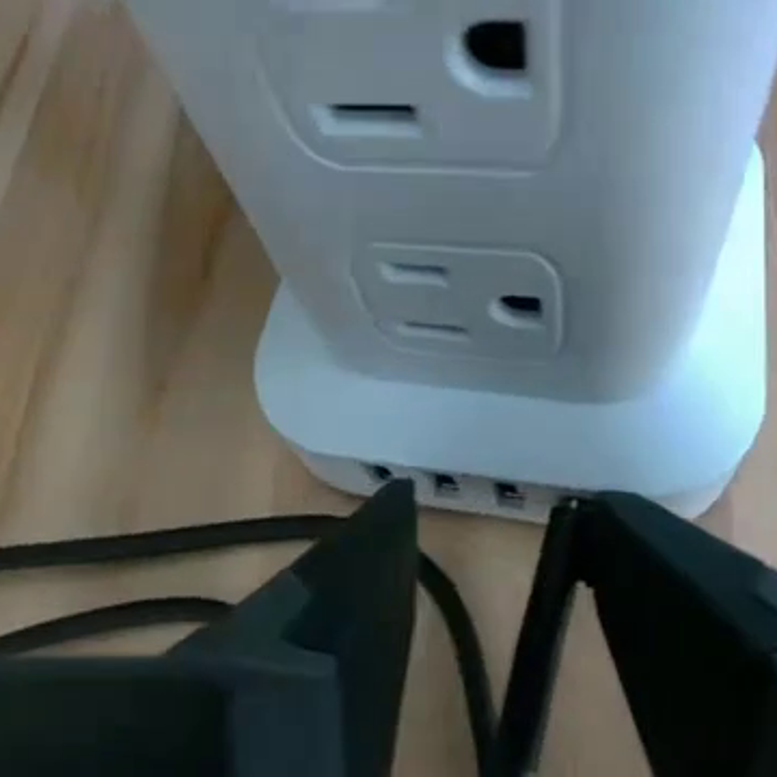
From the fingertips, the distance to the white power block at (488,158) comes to 2.3 inches.
